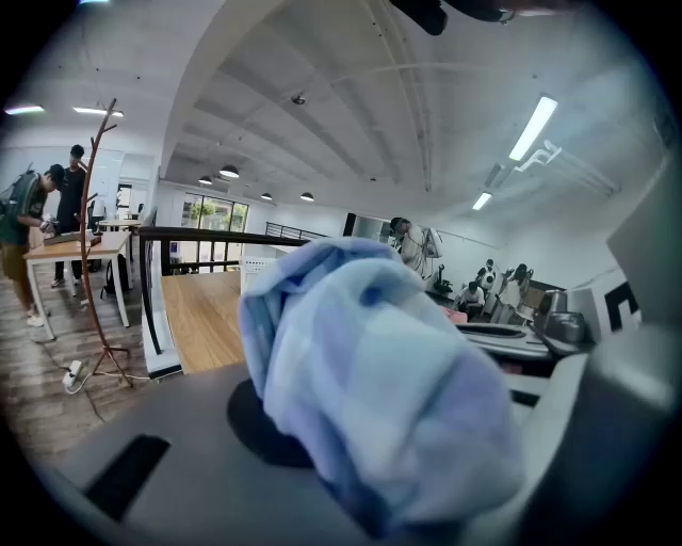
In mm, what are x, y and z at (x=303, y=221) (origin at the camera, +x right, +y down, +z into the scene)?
(-1701, -2225, 7052)

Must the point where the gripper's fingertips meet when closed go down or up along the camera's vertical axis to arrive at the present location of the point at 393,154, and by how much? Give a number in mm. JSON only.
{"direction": "up", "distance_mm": 3161}

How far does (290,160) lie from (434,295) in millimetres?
6745

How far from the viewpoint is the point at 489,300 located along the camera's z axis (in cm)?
381.9

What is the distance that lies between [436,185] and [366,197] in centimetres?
264.4

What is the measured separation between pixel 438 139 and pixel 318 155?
3658 millimetres

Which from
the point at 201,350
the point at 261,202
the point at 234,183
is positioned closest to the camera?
the point at 201,350

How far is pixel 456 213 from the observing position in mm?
4589

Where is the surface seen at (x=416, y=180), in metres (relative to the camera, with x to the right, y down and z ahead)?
(2.552, -3.023, 4.742)

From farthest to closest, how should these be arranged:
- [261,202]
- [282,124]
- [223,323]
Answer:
[261,202] > [282,124] > [223,323]

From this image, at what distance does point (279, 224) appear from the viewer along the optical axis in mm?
7174

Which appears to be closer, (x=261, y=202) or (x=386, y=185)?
(x=386, y=185)

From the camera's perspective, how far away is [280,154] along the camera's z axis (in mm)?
4476

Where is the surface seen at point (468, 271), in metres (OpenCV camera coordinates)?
(4.188, 0.044, 4.471)

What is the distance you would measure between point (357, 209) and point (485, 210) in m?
4.68

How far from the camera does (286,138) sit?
11.889ft

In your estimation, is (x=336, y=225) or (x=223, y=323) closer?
(x=223, y=323)

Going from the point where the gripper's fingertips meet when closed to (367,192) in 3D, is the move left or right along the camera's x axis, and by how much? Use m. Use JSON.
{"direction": "right", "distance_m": 1.038}

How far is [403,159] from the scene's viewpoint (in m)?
3.77

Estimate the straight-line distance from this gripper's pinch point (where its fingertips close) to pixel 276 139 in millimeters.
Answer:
5470

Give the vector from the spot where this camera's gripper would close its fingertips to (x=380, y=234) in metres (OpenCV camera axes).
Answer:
(1.785, -1.655, 6.821)

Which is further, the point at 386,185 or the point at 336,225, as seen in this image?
the point at 336,225

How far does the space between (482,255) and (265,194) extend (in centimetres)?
869.8

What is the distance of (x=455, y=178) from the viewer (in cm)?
361.3

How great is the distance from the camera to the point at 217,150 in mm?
3682

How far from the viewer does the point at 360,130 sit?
3.09 meters

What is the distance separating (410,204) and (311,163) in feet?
12.60
